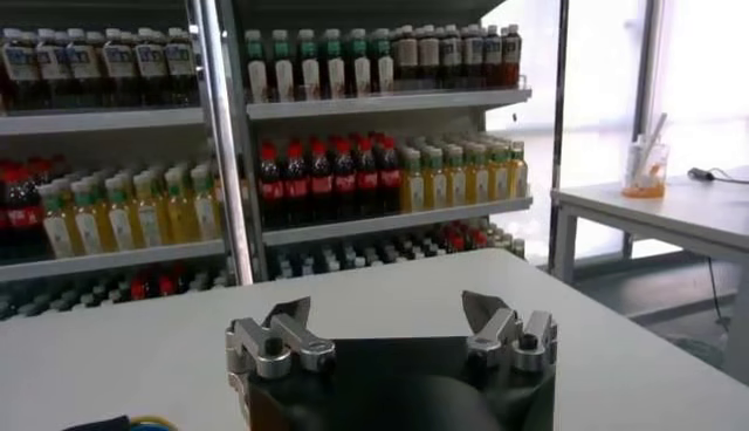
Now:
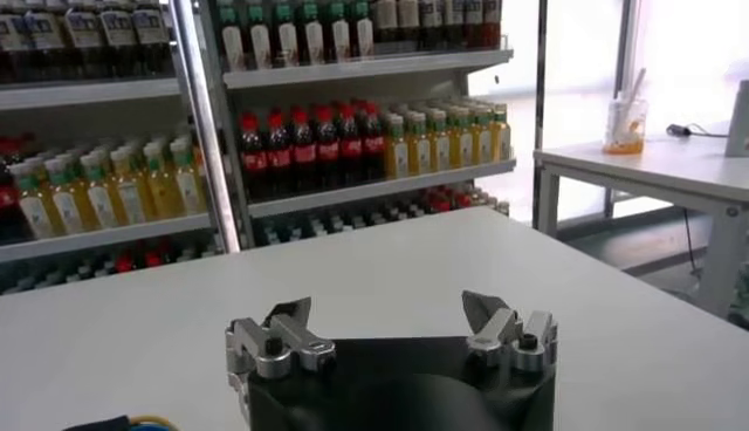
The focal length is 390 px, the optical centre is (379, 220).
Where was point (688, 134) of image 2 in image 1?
[711, 179]
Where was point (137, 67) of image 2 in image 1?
[165, 96]
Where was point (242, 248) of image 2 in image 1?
[255, 277]
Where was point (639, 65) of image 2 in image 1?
[659, 108]
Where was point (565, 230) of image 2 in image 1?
[583, 267]
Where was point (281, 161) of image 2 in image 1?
[298, 190]
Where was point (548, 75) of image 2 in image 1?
[566, 115]
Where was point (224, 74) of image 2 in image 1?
[247, 105]
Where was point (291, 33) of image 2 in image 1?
[314, 68]
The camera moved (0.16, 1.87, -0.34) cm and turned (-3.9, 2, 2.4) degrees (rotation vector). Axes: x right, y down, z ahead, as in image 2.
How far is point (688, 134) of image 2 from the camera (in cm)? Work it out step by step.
Match in image 1: (711, 179)
Lens distortion: small
Corrected for the turn = (711, 179) rotated by (3.9, -2, -2.4) degrees = (689, 140)
Disparity in y = 140 - 134 = 6 px, too small to triangulate
Depth ≈ 117.0 cm
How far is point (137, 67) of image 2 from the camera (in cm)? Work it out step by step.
Match in image 1: (165, 96)
Lens distortion: small
Corrected for the turn = (165, 96) rotated by (3.9, -2, -2.4) degrees = (136, 73)
Disparity in y = 73 - 67 = 6 px, too small to triangulate
Depth ≈ 99.3 cm
